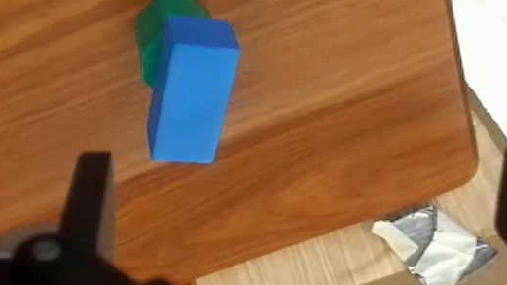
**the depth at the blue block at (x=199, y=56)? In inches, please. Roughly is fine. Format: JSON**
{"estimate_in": 12}

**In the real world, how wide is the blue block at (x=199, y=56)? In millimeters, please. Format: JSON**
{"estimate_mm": 34}

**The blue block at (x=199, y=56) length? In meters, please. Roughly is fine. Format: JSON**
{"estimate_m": 0.07}

